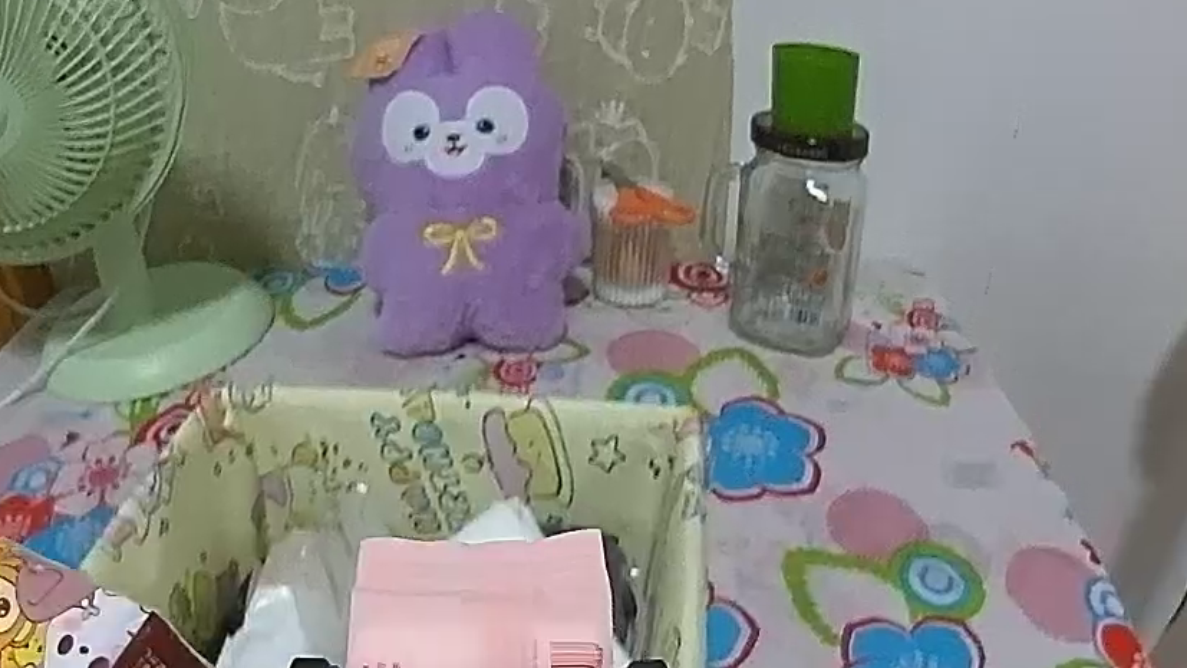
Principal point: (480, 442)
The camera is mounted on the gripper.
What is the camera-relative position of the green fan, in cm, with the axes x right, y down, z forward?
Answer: -23.7, -19.4, 37.2
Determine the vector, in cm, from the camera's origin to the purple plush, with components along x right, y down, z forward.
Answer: -0.3, -13.1, 51.3
